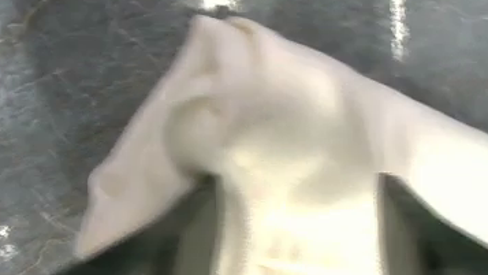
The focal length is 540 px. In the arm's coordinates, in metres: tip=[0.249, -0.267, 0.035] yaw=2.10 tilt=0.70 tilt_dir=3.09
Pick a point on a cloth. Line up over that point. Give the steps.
Cloth: at (252, 108)
Going straight down, the gripper lands at: (295, 188)
Offset right in the image: about -0.012 m
Offset up in the image: about 0.025 m
Image right, in the arm's axes = (cos(yaw), sin(yaw)) = (cos(2.10), sin(2.10)) = (-0.505, 0.863)
Image up, in the arm's axes = (-sin(yaw), cos(yaw)) = (-0.863, -0.505)
Move = offset right * image right + offset up * image up = -0.012 * (-0.505, 0.863) + 0.025 * (-0.863, -0.505) = (-0.016, -0.023) m
Target = tip + move = (0.249, -0.267) + (-0.016, -0.023) = (0.233, -0.290) m
Distance to move = sqrt((-0.016)^2 + (-0.023)^2) = 0.028 m
Lined up before moving (within 0.02 m)? 0.028 >= 0.02, so no
